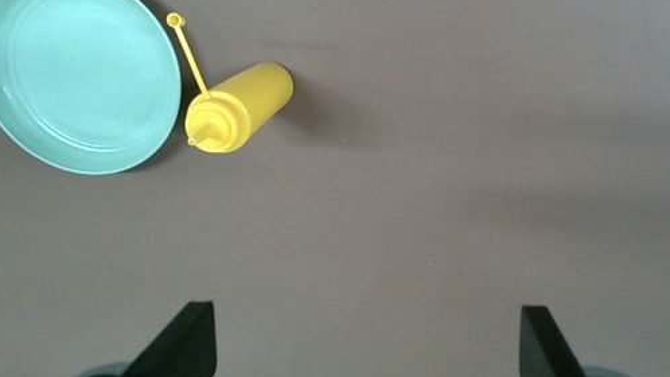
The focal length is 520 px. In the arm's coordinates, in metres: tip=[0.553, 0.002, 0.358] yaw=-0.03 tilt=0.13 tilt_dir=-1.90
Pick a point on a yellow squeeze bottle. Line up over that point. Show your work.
Yellow squeeze bottle: pixel (229, 112)
Where the gripper would land: (406, 99)
Gap right in the image ≈ -0.123 m
Gap up in the image ≈ 0.019 m (measured parallel to the ground, though from here the point appears below the landing spot)
Image right, in the arm's axes = (cos(yaw), sin(yaw)) = (cos(-0.03), sin(-0.03)) = (1.000, -0.030)
Image up, in the arm's axes = (-sin(yaw), cos(yaw)) = (0.030, 1.000)
Move = gap right × image right + gap up × image up = -0.123 × (1.000, -0.030) + 0.019 × (0.030, 1.000) = (-0.122, 0.023) m
Target = tip + move = (0.553, 0.002) + (-0.122, 0.023) = (0.431, 0.025) m
Length of the move = √((-0.122)² + 0.023²) = 0.124 m
Already lined up (within 0.02 m)? 0.124 ≥ 0.02, so no
